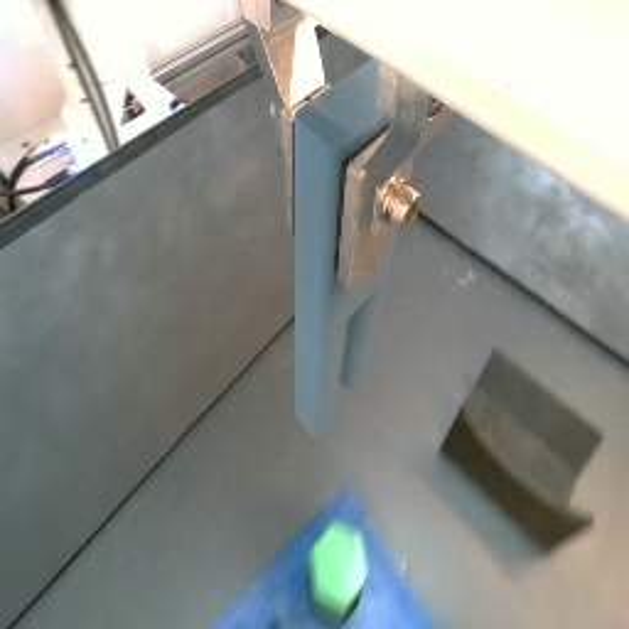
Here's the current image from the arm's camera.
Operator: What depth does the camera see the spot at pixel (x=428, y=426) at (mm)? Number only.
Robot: 429
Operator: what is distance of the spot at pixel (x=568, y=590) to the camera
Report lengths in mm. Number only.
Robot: 353
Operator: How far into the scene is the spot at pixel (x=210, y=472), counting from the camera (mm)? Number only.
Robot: 404
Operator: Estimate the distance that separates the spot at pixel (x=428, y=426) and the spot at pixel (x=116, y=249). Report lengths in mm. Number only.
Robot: 358
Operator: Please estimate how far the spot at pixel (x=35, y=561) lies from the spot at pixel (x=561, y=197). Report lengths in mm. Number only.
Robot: 659
